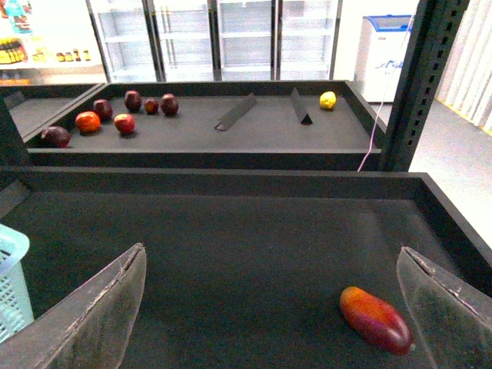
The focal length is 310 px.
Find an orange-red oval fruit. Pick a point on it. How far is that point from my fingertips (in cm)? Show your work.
Where the fingertips would meet: at (270, 257), depth ~ 10.0 cm
Orange-red oval fruit: at (380, 323), depth ~ 46.4 cm
Forward = object depth - fingertip depth = 46.4 - 10.0 = 36.4 cm
Right of the fingertips ~ 19.7 cm
Down from the fingertips ~ 18.4 cm
Distance = sqrt(forward**2 + right**2 + down**2) = sqrt(36.4**2 + 19.7**2 + 18.4**2) = 45.3 cm
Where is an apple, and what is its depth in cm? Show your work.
Location: (124, 121)
Edges: (114, 124), (134, 124)
Size in the image = 134 - 114 = 20 px
Real size ~ 7.2 cm
Distance from the camera = focal length * real size / size in the image = 310 * 7.2 / 20 = 111.6 cm
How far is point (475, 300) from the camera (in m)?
0.073
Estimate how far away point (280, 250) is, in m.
0.661
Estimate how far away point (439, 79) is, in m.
0.667
